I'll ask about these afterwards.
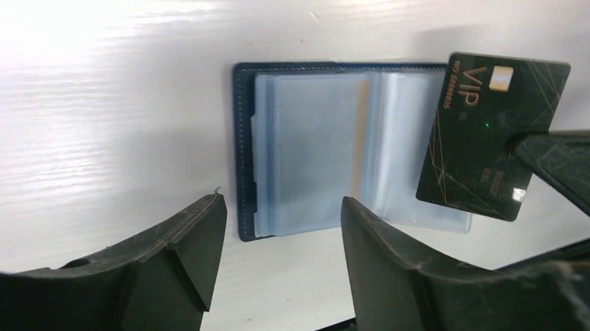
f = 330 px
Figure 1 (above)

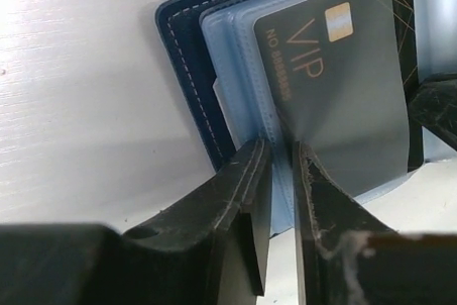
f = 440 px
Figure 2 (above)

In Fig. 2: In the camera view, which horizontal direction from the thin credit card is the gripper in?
Left.
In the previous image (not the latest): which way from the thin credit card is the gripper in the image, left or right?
Left.
